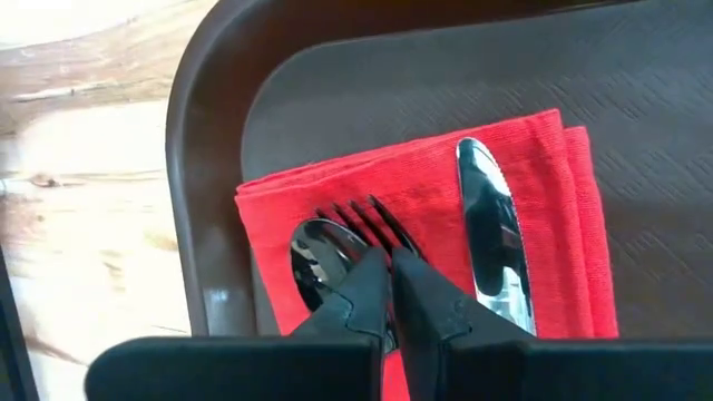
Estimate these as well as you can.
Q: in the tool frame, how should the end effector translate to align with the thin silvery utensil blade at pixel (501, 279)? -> 32 mm right and 1 mm down
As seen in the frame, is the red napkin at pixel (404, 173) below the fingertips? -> no
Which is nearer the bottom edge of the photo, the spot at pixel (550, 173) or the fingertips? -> the fingertips
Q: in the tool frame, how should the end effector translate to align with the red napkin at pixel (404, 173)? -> 4 mm right and 26 mm up
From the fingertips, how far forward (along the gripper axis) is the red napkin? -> 11 mm
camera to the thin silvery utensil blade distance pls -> 105 mm
